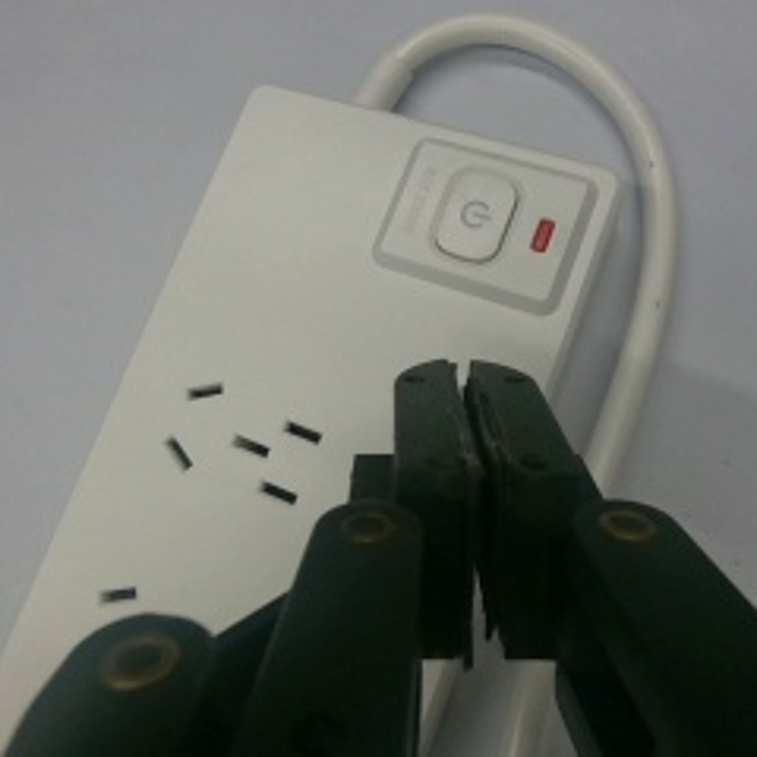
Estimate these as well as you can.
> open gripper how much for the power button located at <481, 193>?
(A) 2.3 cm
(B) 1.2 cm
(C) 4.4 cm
(B) 1.2 cm
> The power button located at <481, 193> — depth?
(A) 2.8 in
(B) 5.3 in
(B) 5.3 in
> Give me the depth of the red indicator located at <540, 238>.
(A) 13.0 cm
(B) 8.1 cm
(A) 13.0 cm
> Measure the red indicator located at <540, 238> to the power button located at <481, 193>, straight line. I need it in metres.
0.015 m
